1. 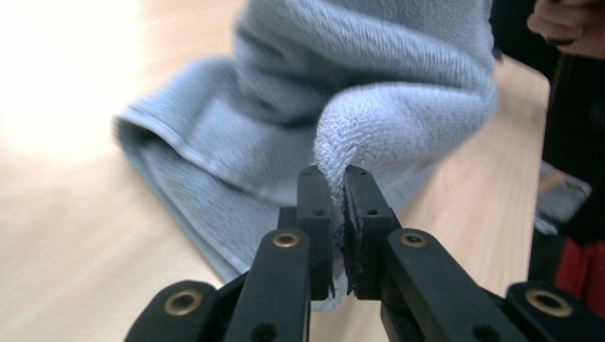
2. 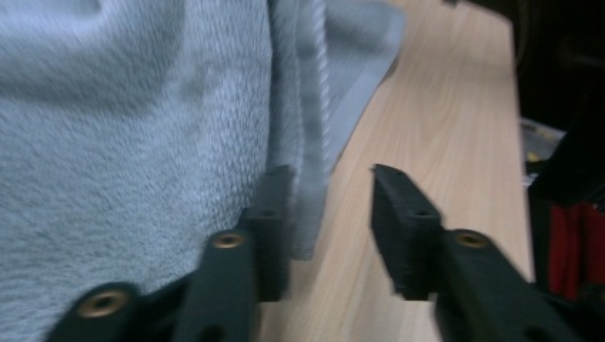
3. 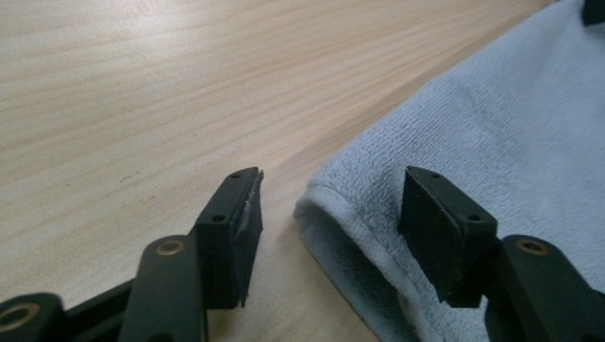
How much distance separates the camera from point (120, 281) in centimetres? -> 9.3
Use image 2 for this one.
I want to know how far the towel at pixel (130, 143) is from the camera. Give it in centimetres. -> 16.8
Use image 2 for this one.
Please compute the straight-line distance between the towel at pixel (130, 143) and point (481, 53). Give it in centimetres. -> 37.1
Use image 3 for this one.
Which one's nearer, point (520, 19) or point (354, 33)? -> point (354, 33)
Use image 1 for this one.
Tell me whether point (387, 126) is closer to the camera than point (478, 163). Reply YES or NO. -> YES
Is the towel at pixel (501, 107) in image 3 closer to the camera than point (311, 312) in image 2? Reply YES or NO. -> NO
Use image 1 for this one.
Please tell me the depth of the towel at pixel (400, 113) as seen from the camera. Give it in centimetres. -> 12.5
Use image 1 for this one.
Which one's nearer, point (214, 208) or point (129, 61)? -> point (214, 208)
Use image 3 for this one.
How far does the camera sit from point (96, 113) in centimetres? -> 11.7
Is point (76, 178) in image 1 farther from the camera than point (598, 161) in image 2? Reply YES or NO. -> NO
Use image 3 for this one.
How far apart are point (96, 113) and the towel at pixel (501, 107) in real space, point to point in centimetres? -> 19.7
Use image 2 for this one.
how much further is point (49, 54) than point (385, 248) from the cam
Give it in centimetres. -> 7.7
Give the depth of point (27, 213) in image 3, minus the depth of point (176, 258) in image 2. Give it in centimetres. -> -2.4
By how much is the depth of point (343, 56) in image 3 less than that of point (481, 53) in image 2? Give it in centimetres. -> 17.8
